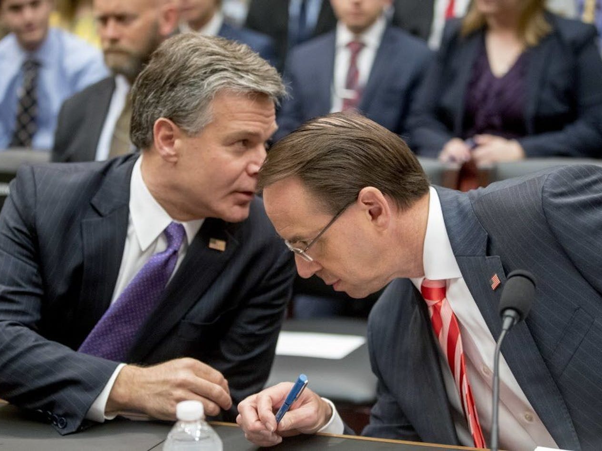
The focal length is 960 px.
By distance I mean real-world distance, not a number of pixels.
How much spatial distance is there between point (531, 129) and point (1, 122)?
273 cm

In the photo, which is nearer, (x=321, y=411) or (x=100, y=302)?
(x=321, y=411)

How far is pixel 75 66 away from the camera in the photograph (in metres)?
4.96

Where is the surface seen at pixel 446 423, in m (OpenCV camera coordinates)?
(0.31, 0.43, 2.08)

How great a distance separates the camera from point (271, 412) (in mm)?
1794

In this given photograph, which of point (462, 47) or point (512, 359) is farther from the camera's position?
point (462, 47)

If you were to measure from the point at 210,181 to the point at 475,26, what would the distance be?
7.22 ft

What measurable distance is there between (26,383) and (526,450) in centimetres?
106

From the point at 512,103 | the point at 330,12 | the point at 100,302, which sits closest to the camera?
the point at 100,302

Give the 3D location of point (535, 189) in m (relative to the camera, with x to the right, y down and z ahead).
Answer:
(0.47, -0.07, 1.94)

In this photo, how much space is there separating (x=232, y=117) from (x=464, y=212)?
25.5 inches

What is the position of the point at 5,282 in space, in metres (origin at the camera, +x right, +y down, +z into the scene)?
(-0.70, 0.13, 2.25)

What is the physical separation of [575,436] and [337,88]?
2827 millimetres

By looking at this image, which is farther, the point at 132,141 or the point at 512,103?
the point at 512,103

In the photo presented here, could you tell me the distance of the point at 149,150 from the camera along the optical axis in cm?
246

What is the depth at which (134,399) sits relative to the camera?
199cm

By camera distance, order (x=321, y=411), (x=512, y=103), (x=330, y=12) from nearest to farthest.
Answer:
1. (x=321, y=411)
2. (x=512, y=103)
3. (x=330, y=12)

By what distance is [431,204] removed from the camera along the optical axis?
6.77 ft

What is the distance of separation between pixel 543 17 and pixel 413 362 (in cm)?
238

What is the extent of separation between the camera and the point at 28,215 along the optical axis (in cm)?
233

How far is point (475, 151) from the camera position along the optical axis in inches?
153

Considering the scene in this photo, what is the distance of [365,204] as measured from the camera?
1.96 metres

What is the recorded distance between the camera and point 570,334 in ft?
6.27
